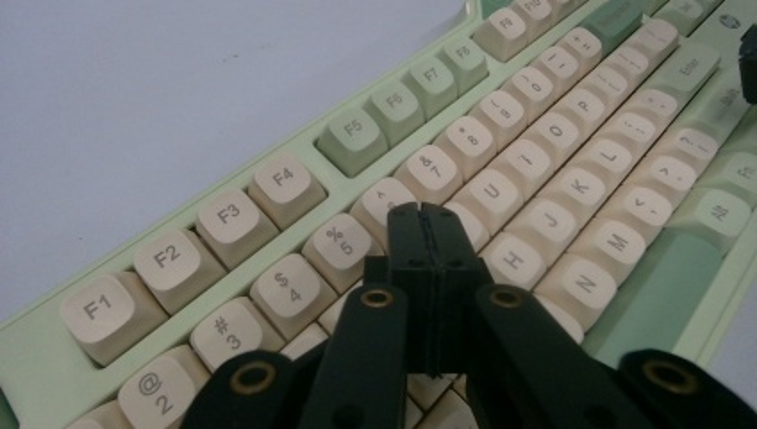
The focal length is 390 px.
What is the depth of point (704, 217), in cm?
12.5
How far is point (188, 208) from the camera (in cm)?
11.8
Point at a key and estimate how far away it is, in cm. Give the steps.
Pixel: (111, 313)
Opposite edges: (88, 284), (133, 342)
Span in pixels = √((133 - 88)² + (342 - 284)²) = 73 px
Physical span ≈ 1.8 cm
Distance = focal length · physical span / span in pixels = 390 · 1.8 / 73 = 9.6 cm
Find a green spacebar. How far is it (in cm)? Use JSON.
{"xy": [645, 317], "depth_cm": 10.8}
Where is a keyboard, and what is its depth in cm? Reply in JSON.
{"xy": [561, 124], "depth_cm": 14.1}
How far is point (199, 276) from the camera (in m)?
0.105
